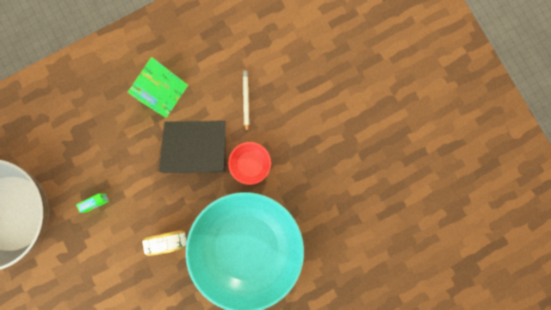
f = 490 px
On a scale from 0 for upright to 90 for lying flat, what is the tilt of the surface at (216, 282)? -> ~47 deg
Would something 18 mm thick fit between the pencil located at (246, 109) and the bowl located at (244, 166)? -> yes
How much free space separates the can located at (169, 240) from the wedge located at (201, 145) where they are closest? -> ~121 mm
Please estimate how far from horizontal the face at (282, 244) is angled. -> ~33 deg
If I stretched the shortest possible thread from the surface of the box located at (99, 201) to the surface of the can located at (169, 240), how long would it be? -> ~117 mm
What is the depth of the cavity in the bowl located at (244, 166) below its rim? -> ~27 mm
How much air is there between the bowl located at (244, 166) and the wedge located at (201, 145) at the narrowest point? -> ~9 mm
